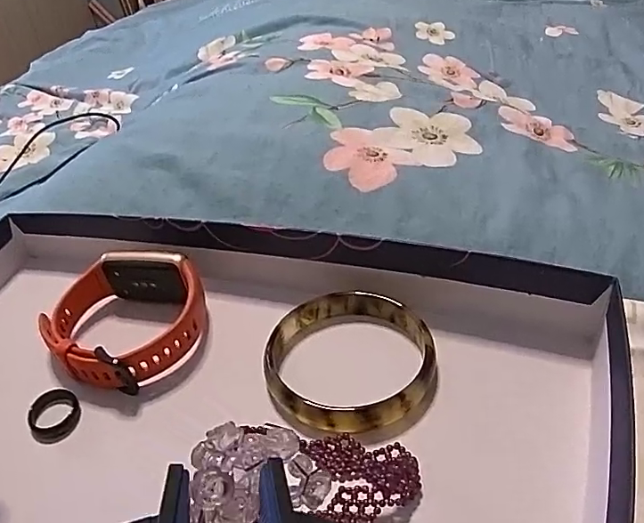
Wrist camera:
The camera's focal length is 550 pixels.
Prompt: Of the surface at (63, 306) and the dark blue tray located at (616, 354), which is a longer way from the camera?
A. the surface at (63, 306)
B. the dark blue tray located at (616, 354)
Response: A

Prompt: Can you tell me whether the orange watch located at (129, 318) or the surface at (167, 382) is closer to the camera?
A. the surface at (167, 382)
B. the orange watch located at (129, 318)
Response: A

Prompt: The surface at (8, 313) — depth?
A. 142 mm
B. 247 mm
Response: B

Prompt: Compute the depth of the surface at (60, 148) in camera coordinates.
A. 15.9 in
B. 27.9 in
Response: B

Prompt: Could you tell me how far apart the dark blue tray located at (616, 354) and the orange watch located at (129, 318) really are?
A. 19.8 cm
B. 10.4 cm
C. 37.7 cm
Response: A

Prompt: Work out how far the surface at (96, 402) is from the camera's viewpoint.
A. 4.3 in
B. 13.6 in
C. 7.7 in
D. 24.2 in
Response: C

